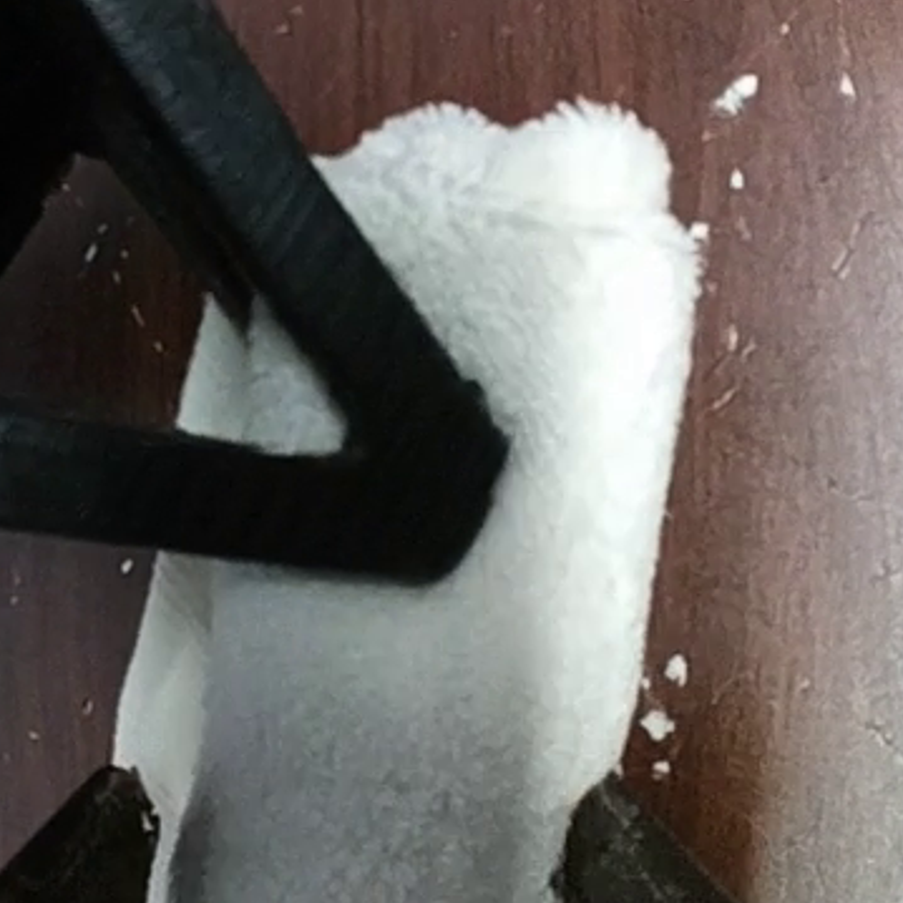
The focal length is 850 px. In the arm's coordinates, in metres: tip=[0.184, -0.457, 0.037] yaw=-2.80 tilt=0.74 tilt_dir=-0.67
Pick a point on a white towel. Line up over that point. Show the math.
White towel: pixel (368, 755)
Going straight down, the gripper lands at: (386, 794)
Error right in the picture ~ -0.002 m
Error up in the picture ~ 0.005 m
Picture right, in the arm's axes = (cos(yaw), sin(yaw)) = (cos(-2.80), sin(-2.80)) = (-0.942, -0.335)
Picture up, in the arm's axes = (-sin(yaw), cos(yaw)) = (0.335, -0.942)
Move = error right * picture right + error up * picture up = -0.002 * (-0.942, -0.335) + 0.005 * (0.335, -0.942) = (0.004, -0.004) m
New position = tip + move = (0.184, -0.457) + (0.004, -0.004) = (0.188, -0.461) m
Distance to move = sqrt(0.004**2 + (-0.004)**2) = 0.006 m
Already lined up (within 0.02 m)? 0.006 < 0.02, so yes
